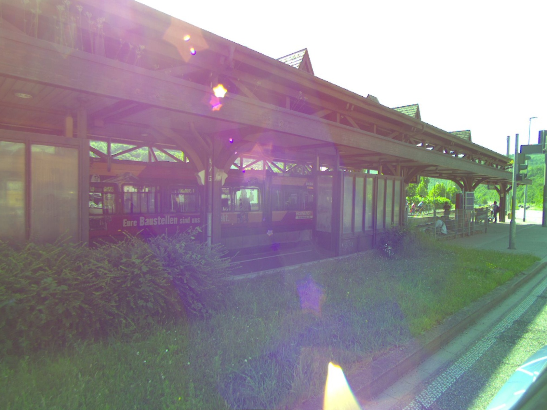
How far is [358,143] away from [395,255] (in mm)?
2837

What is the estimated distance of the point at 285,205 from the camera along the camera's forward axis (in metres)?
20.7

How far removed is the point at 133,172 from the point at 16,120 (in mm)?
8061

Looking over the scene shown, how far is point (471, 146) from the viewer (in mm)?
21871

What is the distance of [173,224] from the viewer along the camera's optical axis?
15.4 m

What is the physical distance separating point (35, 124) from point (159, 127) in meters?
2.32

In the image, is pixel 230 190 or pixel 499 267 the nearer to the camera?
pixel 499 267

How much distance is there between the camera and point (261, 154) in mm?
10534

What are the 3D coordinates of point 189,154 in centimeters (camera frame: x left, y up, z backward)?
(179, 103, -715)

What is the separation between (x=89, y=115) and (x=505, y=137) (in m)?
57.1

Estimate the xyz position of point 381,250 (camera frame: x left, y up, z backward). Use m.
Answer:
(-2.78, -1.13, -8.96)

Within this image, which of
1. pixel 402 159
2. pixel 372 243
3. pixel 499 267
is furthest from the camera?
pixel 402 159

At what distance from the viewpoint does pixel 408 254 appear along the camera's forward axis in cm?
892

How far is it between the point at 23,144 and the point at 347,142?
637cm

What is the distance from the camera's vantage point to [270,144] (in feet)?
30.7

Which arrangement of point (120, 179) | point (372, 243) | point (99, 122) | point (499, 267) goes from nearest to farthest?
point (99, 122) < point (499, 267) < point (372, 243) < point (120, 179)

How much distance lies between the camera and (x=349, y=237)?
30.3ft

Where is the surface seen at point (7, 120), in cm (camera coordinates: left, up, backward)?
(487, 148, -594)

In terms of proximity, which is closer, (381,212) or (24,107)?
(24,107)

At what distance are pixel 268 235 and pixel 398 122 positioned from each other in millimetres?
7543

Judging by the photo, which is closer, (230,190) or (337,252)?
(337,252)

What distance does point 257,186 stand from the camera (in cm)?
1907

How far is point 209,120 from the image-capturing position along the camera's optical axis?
19.5ft
